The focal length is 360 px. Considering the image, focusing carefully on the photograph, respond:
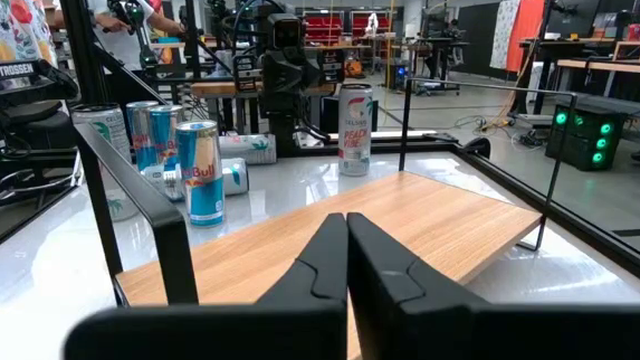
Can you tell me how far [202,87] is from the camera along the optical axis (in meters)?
1.986

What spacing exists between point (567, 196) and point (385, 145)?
7.485ft

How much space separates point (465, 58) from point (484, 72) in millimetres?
273

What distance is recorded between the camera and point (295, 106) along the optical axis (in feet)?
2.315

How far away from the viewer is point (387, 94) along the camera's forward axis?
4.579 meters

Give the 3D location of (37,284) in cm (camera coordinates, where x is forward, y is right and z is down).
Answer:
(35.1, -27.9, 10.3)

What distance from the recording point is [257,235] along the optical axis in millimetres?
376

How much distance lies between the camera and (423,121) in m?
3.793

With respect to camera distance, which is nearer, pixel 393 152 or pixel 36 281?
pixel 36 281

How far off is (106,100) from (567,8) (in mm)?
4175

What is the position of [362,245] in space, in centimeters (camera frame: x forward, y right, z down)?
(8.8, 1.0, 1.6)

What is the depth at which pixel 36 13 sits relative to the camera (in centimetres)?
329.9

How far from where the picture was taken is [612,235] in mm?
435

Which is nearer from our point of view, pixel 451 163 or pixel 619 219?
pixel 451 163

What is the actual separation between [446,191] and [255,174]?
330 millimetres

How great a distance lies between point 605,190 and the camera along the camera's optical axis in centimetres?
256.6

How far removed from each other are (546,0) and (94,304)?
168.68 inches

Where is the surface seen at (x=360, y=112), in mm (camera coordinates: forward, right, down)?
(625, 68, -115)

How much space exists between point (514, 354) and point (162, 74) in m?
2.818

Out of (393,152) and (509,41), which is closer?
(393,152)

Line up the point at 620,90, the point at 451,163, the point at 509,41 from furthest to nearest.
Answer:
the point at 509,41 → the point at 620,90 → the point at 451,163

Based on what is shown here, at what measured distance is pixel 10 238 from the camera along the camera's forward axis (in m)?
0.433

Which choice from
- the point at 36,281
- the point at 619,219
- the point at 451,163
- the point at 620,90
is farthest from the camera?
the point at 620,90
